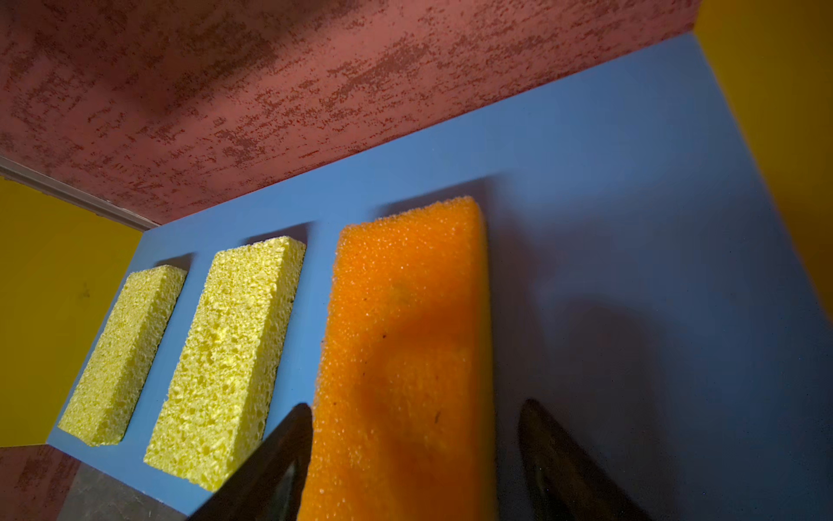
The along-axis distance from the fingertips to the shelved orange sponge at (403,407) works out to 0.5 centimetres.
